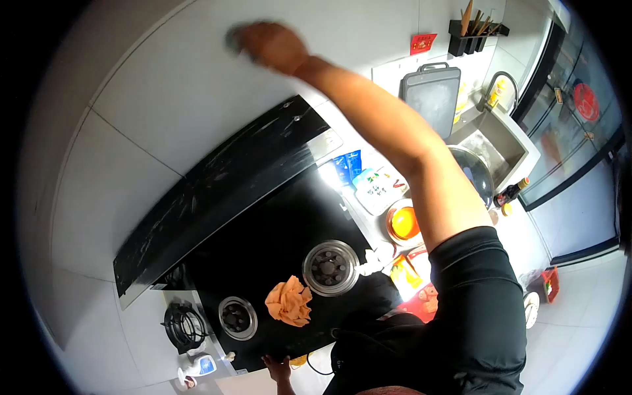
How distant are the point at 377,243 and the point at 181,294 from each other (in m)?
1.099

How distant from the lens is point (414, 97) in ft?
2.038

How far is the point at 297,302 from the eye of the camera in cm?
70.1

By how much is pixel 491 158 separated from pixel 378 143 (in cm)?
118.6

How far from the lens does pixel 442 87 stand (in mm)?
600

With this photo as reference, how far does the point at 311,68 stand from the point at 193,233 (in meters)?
0.396

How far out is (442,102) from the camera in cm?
66.4

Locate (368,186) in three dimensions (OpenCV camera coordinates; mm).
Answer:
(175, -74, 806)

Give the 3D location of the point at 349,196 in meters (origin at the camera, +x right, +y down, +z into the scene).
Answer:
(0.097, -0.031, 0.812)

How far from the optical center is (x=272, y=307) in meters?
0.679

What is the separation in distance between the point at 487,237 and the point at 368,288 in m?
0.633

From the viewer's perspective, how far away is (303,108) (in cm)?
41.3

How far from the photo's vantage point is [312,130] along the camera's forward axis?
15.20 inches

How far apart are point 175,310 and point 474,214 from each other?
4.004 feet

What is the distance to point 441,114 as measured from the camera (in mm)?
706

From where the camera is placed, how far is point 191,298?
0.839 m

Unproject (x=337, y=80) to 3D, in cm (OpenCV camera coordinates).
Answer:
(1.9, -19.3, 27.3)
